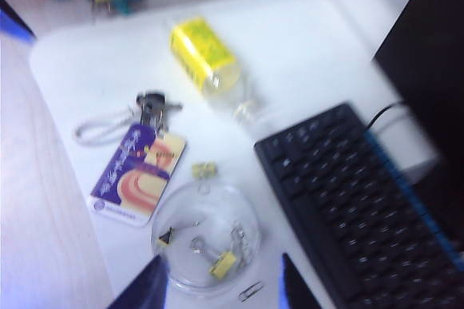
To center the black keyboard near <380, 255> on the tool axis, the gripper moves 13.1 centimetres right and 24.1 centimetres down.
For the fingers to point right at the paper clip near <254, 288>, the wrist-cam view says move down.
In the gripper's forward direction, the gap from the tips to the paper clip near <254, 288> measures 16.3 centimetres.
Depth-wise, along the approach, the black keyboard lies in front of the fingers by 19.2 centimetres.
